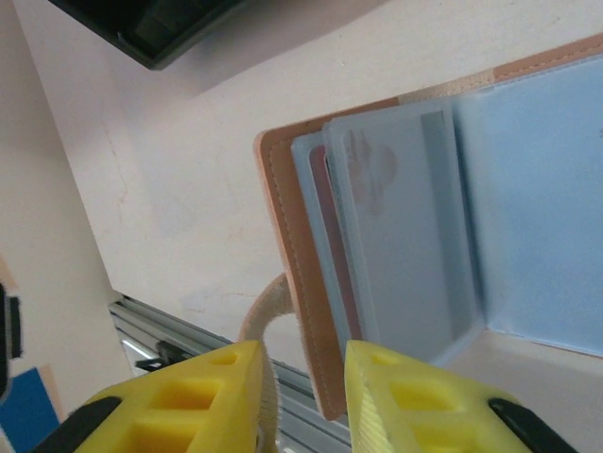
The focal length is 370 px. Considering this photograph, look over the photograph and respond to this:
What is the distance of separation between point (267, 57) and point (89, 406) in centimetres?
18.6

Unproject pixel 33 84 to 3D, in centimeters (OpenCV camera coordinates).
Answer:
(-40.8, -21.8, 56.2)

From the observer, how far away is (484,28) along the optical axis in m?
0.125

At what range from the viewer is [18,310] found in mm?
133

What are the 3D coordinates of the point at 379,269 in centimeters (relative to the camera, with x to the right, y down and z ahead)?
(2.4, 1.3, 11.0)

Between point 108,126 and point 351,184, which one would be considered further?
point 108,126

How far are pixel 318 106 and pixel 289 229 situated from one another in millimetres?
104

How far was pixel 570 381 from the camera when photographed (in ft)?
0.461

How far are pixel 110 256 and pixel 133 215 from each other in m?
0.158

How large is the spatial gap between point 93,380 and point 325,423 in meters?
0.533

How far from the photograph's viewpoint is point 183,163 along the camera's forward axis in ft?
0.994

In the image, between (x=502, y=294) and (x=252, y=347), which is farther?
(x=502, y=294)

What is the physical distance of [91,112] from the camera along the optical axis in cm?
42.0

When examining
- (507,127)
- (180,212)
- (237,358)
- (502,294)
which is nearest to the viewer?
(237,358)

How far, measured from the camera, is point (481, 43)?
0.127 meters

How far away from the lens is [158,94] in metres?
0.297

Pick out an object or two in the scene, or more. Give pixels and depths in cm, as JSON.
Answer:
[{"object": "frosted sleeve", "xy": [405, 216], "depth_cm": 11.4}, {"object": "reddish strip", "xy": [332, 236], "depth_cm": 10.5}]

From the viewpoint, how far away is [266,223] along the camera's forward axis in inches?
9.73
